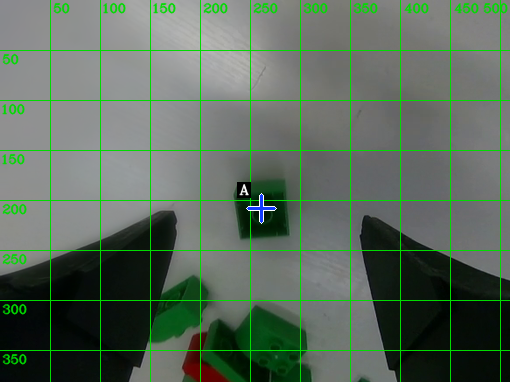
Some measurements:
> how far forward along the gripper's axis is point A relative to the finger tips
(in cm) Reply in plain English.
In the gripper's forward direction, the gap from the tips to point A measures 4.2 centimetres.
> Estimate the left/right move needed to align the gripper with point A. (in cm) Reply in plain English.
The TCP must translate sideways to align with point A, by 0.6 centimetres left.
